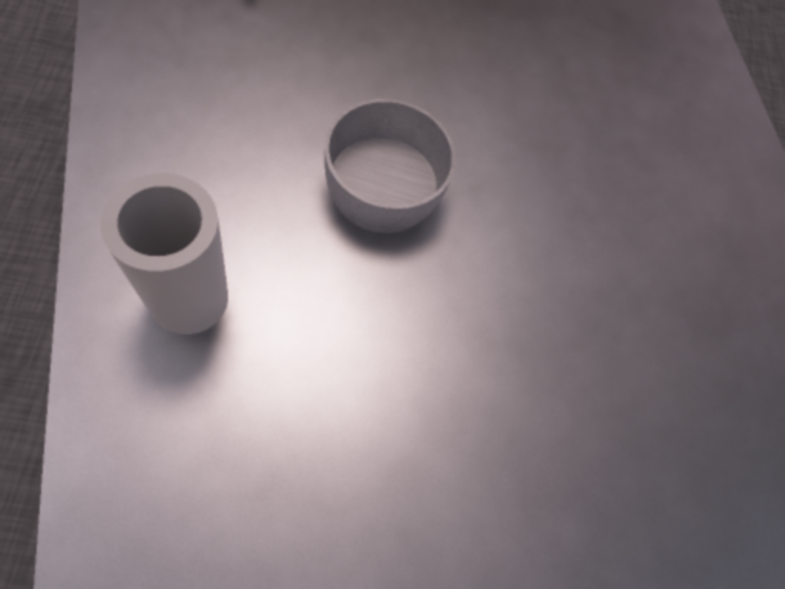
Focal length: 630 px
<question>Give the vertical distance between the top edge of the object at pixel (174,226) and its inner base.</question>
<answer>54 mm.</answer>
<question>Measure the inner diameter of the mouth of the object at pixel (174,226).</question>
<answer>25 mm.</answer>
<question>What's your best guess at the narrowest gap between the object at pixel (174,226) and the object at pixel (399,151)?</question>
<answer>53 mm.</answer>
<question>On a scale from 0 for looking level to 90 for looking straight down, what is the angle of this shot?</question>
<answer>65°.</answer>
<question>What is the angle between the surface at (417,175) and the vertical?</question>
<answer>90°.</answer>
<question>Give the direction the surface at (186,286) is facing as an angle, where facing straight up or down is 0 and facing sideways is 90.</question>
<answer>88°.</answer>
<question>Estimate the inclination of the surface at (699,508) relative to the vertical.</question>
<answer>90°.</answer>
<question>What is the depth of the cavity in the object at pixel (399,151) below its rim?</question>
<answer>21 mm.</answer>
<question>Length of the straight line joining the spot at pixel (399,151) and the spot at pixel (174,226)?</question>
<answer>109 mm.</answer>
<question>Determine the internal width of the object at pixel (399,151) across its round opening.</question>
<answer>50 mm.</answer>
